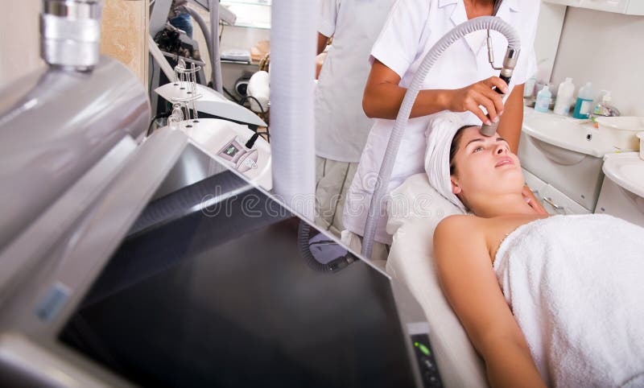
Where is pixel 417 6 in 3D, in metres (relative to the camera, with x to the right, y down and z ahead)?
(0.26, -0.52, 1.35)

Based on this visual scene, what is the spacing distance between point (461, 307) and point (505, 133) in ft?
2.61

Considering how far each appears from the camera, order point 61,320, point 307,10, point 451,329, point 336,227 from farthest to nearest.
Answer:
point 336,227, point 451,329, point 307,10, point 61,320

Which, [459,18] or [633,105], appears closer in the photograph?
[459,18]

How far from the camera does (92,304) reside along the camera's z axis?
37 centimetres

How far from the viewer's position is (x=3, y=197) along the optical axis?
33 centimetres

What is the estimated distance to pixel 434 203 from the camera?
1.43m

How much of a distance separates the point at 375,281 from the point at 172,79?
3.68 feet

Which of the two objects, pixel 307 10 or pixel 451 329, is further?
pixel 451 329

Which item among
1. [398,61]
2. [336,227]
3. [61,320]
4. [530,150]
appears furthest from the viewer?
[530,150]

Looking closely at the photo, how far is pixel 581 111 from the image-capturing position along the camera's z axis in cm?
270

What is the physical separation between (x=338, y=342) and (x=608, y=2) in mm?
2535

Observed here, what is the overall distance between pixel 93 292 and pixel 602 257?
1.09 m

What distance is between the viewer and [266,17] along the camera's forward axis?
371cm

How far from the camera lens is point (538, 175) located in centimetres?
265

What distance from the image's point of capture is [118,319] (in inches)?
15.8

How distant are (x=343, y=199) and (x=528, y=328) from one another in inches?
46.1

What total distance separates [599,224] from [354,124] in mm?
1069

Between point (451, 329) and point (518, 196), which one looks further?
point (518, 196)

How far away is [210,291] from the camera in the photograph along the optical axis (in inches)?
18.8

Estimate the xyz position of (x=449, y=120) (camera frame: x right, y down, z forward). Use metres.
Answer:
(0.39, -0.22, 1.48)

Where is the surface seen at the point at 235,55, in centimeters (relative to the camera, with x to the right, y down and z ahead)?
(-68, -108, 382)

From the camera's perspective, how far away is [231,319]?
468 mm
